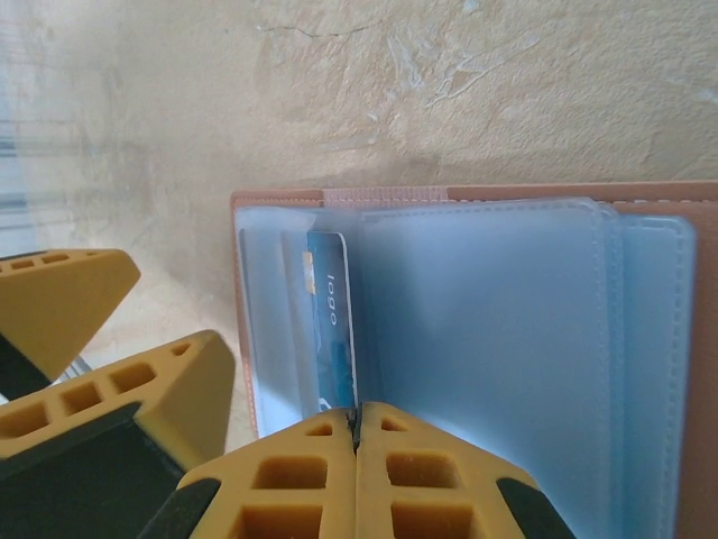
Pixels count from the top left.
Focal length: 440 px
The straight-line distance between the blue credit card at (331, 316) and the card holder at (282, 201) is 5.3 cm.
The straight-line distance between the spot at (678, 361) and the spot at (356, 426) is 5.6 cm.
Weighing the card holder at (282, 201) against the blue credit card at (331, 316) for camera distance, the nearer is the blue credit card.
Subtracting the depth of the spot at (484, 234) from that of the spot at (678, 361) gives -2.2 cm.
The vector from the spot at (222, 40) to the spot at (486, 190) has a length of 12.0 cm.
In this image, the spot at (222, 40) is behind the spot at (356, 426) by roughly 8.0 cm.
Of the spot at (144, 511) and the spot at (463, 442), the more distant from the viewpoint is the spot at (144, 511).
